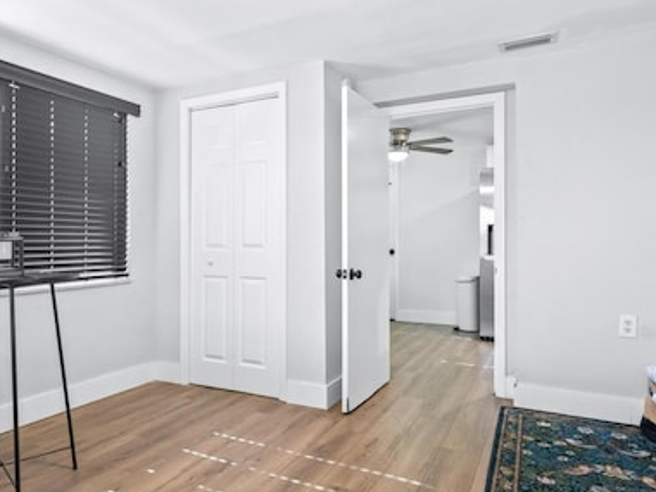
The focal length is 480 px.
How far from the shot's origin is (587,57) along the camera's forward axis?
3.05 metres

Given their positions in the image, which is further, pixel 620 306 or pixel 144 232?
pixel 144 232

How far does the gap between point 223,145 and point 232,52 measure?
0.73 meters

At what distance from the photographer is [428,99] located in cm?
356

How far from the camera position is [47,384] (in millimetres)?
2925

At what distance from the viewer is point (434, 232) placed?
21.6ft

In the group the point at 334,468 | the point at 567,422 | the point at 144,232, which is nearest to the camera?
the point at 334,468

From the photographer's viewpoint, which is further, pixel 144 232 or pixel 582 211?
pixel 144 232

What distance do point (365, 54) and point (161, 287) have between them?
2334mm

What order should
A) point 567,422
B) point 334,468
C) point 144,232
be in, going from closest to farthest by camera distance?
point 334,468 < point 567,422 < point 144,232

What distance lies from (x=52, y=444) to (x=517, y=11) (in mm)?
3417

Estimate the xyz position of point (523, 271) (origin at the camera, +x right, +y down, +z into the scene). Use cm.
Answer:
(127, 17, 321)

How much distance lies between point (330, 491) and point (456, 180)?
5.02 meters

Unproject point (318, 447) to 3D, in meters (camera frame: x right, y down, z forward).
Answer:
(-0.06, 1.08, 2.56)

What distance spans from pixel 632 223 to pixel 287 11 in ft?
7.72

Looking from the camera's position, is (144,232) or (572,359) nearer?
(572,359)

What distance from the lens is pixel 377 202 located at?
3514 mm

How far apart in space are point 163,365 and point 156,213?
1225 millimetres

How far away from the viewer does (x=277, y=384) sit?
10.9 feet

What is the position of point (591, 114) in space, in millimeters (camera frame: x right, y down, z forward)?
(1613, -809, 3051)

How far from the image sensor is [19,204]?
9.16 feet

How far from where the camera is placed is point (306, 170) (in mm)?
3249

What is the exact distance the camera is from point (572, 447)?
2569 millimetres
